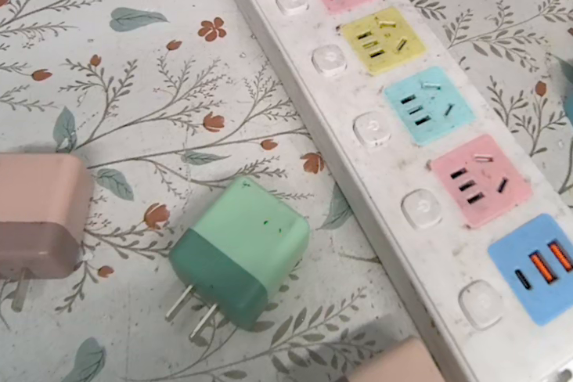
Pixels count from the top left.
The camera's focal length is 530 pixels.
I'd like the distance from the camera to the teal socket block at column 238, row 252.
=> 21.2 centimetres
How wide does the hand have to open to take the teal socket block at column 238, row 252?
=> 4.2 centimetres
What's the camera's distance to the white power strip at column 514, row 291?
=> 20.7 centimetres
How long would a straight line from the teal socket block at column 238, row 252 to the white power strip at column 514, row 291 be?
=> 11.0 centimetres
